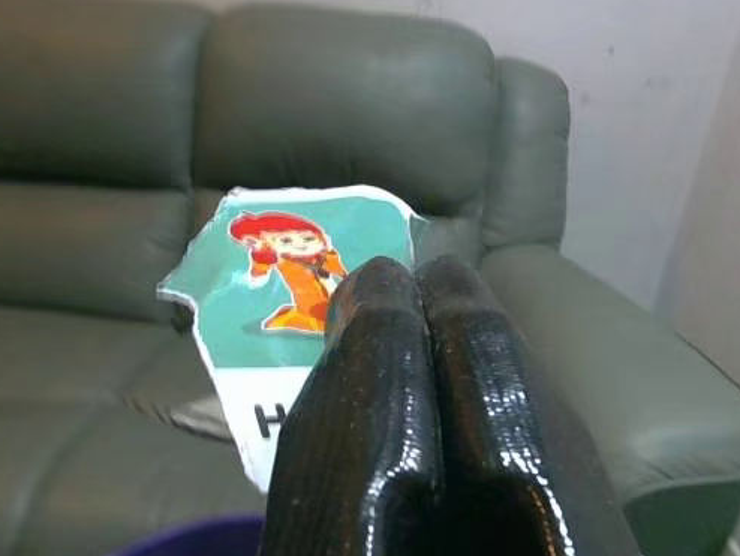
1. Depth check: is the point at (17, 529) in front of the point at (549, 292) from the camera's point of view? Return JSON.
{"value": true}
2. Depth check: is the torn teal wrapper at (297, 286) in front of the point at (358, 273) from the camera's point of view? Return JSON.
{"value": false}
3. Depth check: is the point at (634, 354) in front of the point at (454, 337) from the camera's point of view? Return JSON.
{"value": false}
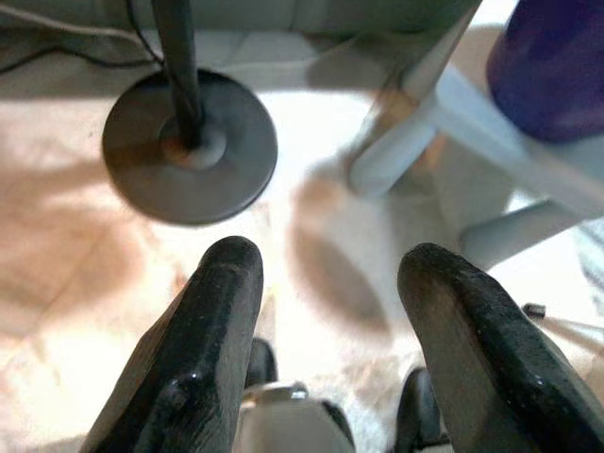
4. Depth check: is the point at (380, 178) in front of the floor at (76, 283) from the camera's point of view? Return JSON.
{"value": false}
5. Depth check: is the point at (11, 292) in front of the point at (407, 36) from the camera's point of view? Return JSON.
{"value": true}
